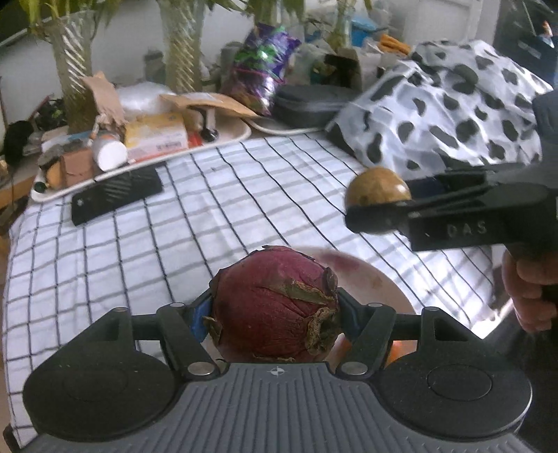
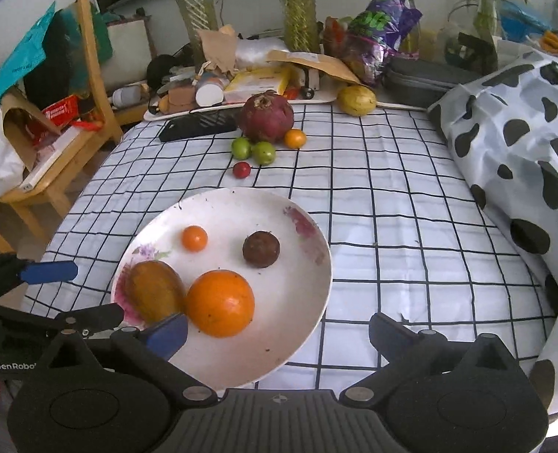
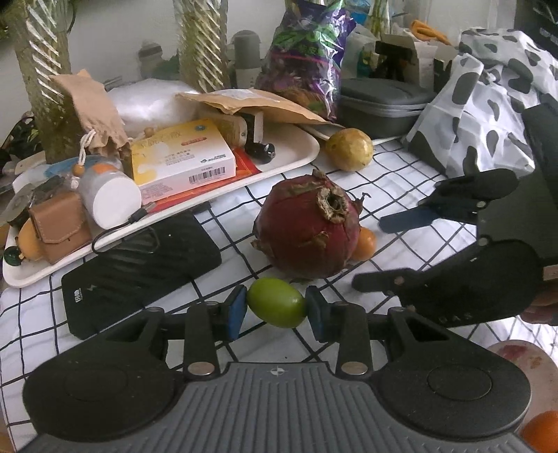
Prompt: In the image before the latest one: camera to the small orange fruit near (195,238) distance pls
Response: 0.261 m

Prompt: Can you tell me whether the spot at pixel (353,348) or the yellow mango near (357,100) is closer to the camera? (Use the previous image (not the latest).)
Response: The spot at pixel (353,348)

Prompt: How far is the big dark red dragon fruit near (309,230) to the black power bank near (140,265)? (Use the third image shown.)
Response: 0.141 m

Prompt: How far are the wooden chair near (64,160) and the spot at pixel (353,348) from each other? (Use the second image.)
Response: 0.861 m

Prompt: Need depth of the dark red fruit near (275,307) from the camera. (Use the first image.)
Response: 0.107 m

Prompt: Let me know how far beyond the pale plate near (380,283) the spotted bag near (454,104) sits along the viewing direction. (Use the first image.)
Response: 0.194 m

